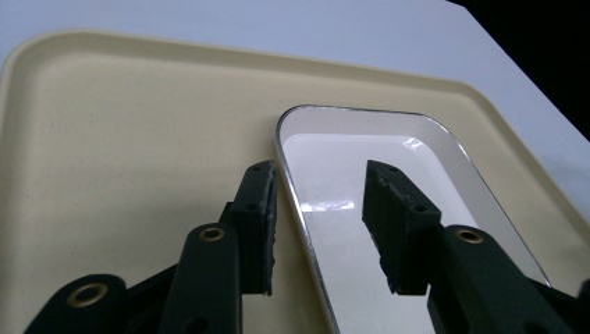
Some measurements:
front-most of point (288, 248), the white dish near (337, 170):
Point (288, 248).
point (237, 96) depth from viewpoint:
191 millimeters.
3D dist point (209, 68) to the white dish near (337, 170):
104 millimeters.
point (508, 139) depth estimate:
298 millimeters.
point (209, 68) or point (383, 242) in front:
Point (383, 242).
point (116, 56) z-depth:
168 millimeters.
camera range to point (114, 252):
120 millimeters.
